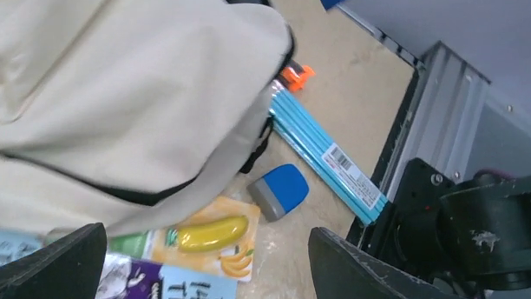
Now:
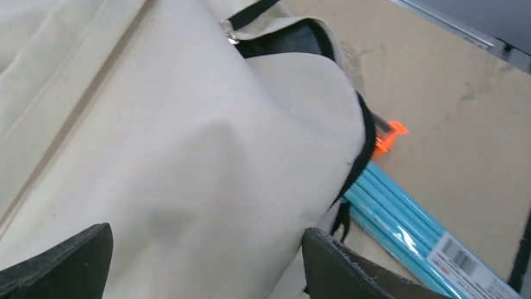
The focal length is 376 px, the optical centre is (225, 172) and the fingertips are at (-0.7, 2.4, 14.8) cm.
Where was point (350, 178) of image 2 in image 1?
[281, 64]
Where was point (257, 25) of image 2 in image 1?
out of view
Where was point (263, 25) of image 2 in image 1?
out of view
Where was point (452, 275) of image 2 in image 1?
[336, 169]
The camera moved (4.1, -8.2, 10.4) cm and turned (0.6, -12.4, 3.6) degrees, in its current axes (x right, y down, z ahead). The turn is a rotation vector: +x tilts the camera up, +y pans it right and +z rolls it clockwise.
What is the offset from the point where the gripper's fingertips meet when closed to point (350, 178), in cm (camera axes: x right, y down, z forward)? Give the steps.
Same point in image 1: (281, 64)
Lens distortion: small
Without the rotation = (281, 64) rotated by (-0.6, 12.4, -3.6) degrees = (361, 56)
Parallax in y = 56 - 178 = -122 px
Pixels from centre = 56 - 172 = -116 px
Depth = (focal length * move down - pixels from centre * move ahead) / parallax = (376 * (-8.2) - (-116) * 10.4) / (-122) = (-3083.2 - (-1206.4)) / (-122) = -1876.8 / (-122) = 15.4 cm
Right of the camera = (x - centre x) * depth / focal length = (350 - 225) * 15.4 / 376 = 5.1 cm
Down from the camera = (y - centre y) * depth / focal length = (178 - 172) * 15.4 / 376 = 0.2 cm
Offset = (right, down, depth) - fingertips = (5.1, 0.2, 15.4) - (-0.7, 2.4, 14.8) = (5.8, -2.2, 0.6) cm
Is that point where the fingertips would close? no
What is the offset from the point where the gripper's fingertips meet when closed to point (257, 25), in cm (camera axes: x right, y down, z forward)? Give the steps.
Same point in image 1: out of view, so can't triangulate
Depth by eye ~ 27.4 cm
Right of the camera = (x - centre x) * depth / focal length = (257 - 225) * 27.4 / 376 = 2.3 cm
Down from the camera = (y - centre y) * depth / focal length = (25 - 172) * 27.4 / 376 = -10.7 cm
Offset = (right, down, depth) - fingertips = (2.3, -10.7, 27.4) - (-0.7, 2.4, 14.8) = (3.0, -13.1, 12.6) cm
Is that point where the fingertips would close? no
